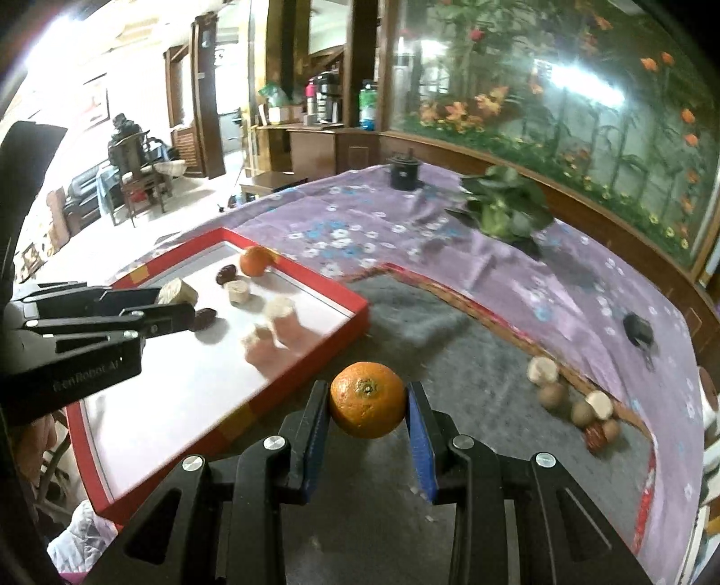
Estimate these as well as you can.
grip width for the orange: 0.03 meters
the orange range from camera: 0.10 meters
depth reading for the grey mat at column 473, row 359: 0.22 meters
